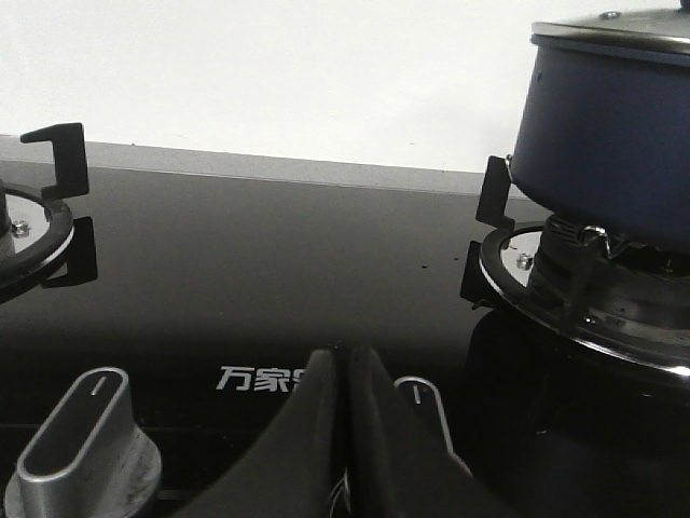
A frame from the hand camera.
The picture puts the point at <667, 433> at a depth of 23.3 cm.
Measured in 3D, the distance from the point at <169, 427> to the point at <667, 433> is 21.0 cm.
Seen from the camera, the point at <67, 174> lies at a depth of 36.7 cm.
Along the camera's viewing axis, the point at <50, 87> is 52.2 cm out.
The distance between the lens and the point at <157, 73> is 52.2 cm.
